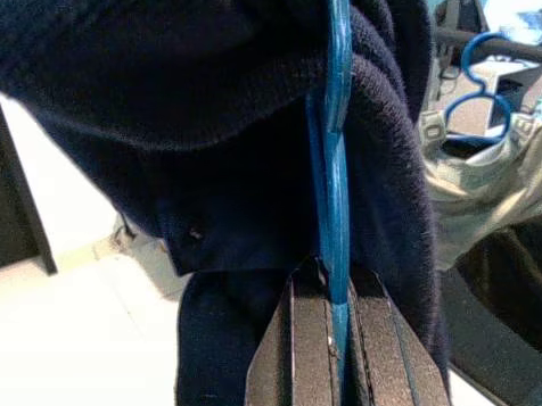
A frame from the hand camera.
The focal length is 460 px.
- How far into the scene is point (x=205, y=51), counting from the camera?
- Around 0.074m.
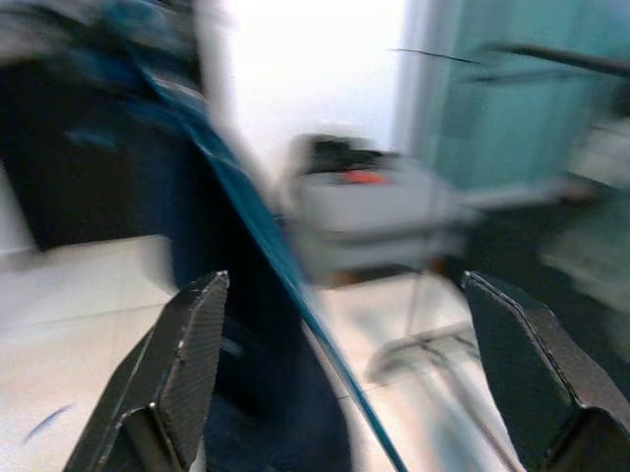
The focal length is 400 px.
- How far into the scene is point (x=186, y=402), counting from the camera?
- Around 0.076m.
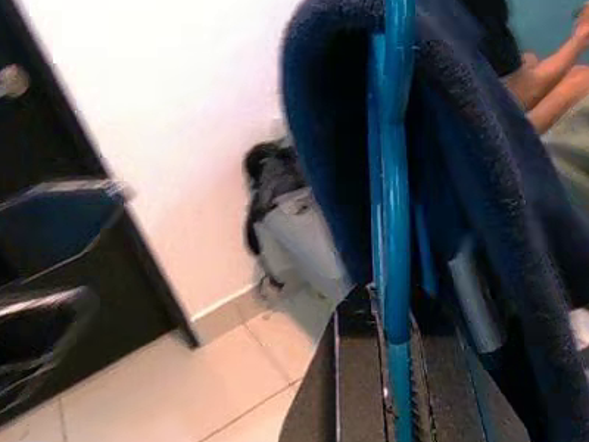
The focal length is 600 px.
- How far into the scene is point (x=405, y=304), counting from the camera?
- Around 0.083m.
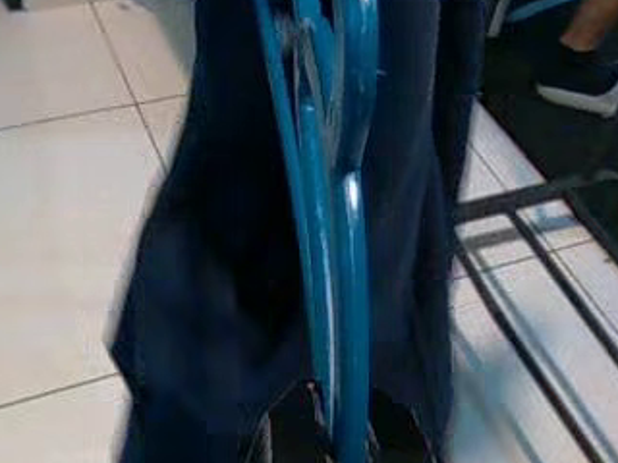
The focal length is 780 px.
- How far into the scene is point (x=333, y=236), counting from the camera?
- Around 0.081m.
